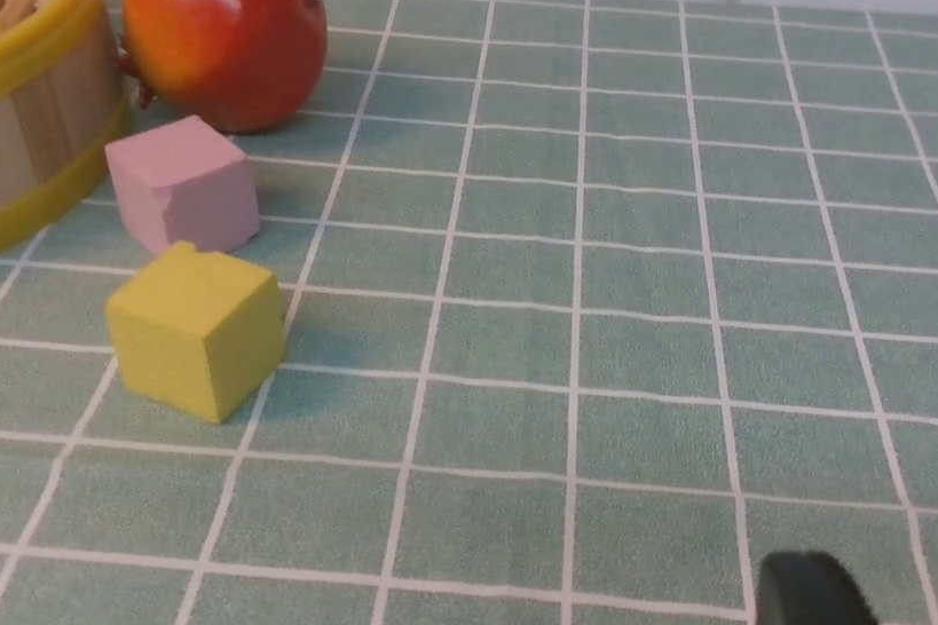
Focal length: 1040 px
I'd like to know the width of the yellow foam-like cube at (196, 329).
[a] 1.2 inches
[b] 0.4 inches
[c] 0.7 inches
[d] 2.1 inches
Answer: d
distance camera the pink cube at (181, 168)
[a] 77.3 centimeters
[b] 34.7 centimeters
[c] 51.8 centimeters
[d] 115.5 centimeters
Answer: b
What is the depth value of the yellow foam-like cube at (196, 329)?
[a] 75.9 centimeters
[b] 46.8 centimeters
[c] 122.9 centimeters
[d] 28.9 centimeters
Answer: d
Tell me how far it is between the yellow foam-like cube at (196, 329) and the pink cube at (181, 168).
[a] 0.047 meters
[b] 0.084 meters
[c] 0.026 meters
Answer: b
